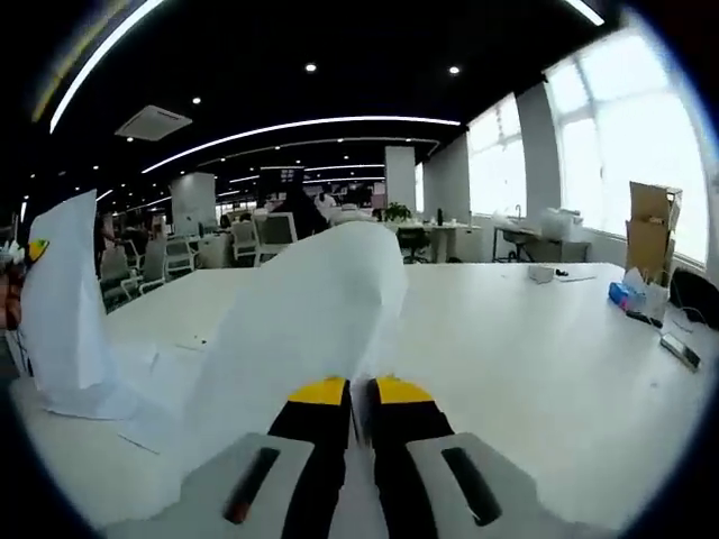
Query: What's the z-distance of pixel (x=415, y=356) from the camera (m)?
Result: The camera is 0.333m from pixel (x=415, y=356).
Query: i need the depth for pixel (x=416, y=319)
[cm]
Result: Estimated at 45.5cm.
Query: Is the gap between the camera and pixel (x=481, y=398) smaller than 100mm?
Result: nope
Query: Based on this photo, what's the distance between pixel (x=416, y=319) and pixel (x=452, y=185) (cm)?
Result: Close to 516.2cm.
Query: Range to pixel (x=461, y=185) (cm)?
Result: Approximately 427.1cm.
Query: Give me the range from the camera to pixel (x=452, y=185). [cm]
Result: About 477.2cm from the camera.
